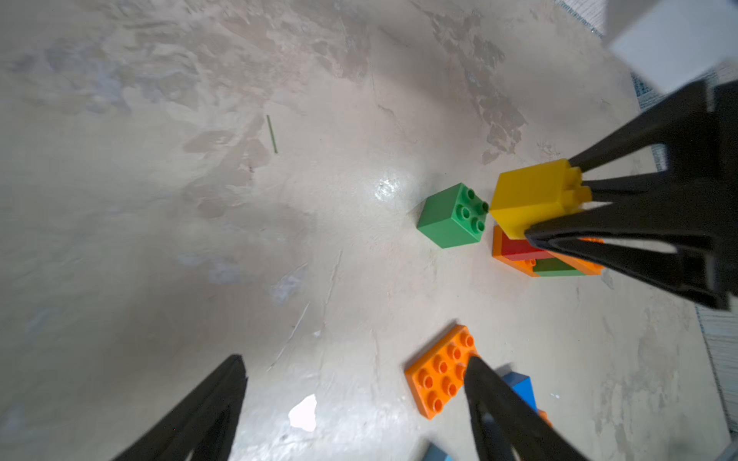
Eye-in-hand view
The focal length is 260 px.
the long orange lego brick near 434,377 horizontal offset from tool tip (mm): 55 to the right
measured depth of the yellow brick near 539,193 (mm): 152
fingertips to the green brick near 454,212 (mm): 131
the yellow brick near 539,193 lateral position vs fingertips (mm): 108 to the right
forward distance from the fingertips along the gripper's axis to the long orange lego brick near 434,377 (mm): 54
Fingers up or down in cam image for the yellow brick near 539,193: up
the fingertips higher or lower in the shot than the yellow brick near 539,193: lower
